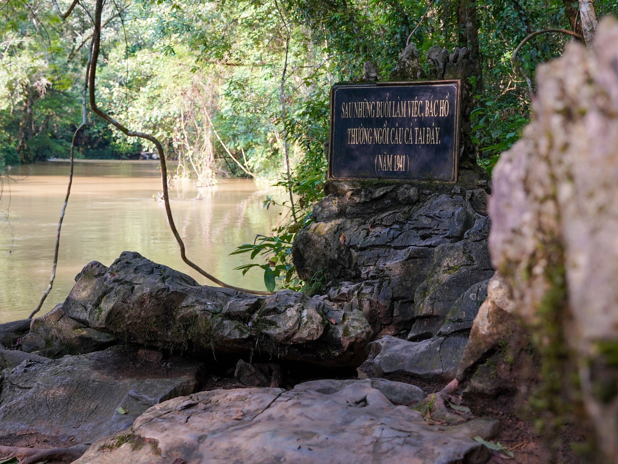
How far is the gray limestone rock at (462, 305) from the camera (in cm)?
385.4
